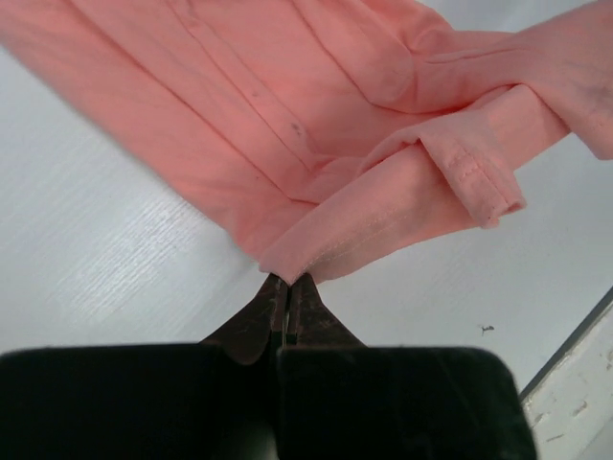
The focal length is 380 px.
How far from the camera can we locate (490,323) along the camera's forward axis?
327 mm

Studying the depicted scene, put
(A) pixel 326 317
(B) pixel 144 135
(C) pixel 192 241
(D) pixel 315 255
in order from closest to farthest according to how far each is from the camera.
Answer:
(A) pixel 326 317 < (D) pixel 315 255 < (B) pixel 144 135 < (C) pixel 192 241

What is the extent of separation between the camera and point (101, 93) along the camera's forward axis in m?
0.24

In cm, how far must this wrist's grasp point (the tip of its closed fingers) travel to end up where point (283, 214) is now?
11.5

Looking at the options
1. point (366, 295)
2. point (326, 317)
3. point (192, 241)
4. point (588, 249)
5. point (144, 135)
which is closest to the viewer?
point (326, 317)

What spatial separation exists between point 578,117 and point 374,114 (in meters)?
0.13

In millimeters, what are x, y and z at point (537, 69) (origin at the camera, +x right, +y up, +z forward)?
(105, 76, 170)

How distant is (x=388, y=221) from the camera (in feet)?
0.55

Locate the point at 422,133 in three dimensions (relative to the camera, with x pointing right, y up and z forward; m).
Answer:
(0.048, 0.043, 0.158)

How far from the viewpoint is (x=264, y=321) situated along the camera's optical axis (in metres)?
0.09

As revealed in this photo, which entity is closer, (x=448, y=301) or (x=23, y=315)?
(x=23, y=315)

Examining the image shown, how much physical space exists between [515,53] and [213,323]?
249mm

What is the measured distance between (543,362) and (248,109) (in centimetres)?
33.9

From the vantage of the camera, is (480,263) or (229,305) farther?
(480,263)

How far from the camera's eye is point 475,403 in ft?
0.10

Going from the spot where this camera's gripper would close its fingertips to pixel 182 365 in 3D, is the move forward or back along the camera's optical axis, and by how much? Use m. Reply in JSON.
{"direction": "back", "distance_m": 0.116}

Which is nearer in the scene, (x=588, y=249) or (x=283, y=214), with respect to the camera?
(x=283, y=214)

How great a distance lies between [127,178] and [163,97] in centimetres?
6.0

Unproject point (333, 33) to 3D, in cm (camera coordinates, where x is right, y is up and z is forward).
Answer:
(1.7, 14.0, 25.7)

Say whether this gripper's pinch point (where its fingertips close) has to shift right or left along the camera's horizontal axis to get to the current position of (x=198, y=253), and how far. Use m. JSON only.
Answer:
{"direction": "left", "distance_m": 0.074}

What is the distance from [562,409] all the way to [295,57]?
388 mm

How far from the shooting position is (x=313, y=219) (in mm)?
157

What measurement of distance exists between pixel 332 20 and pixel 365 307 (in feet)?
0.69

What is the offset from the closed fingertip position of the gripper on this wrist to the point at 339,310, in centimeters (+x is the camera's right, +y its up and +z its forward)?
(3.0, -4.3, 14.7)

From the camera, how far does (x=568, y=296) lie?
0.34m

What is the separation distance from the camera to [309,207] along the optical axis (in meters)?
0.26

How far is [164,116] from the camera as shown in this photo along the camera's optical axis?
24.8 centimetres
